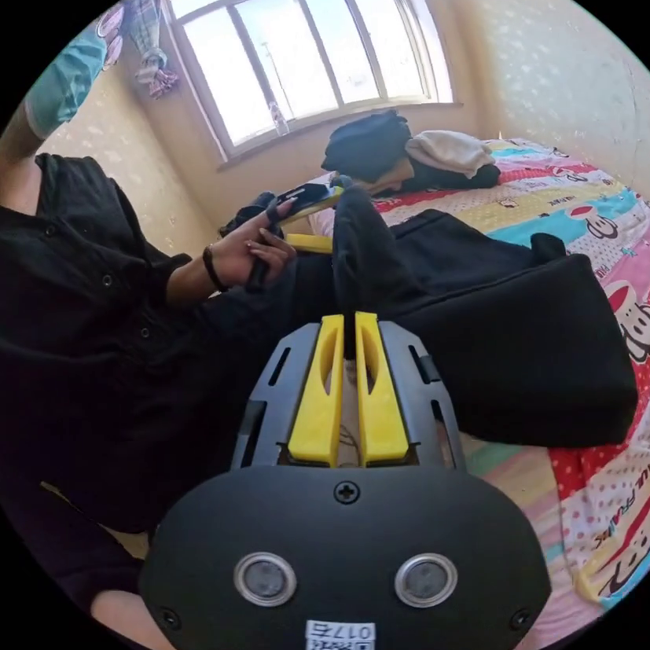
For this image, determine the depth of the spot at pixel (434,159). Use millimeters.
445 mm
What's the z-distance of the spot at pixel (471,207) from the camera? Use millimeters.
397 mm
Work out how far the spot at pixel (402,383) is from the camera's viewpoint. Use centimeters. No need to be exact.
8 cm
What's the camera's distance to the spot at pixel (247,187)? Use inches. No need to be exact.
47 in
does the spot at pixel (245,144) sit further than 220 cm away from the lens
no
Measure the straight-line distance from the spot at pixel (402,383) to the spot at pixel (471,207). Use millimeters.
533 mm
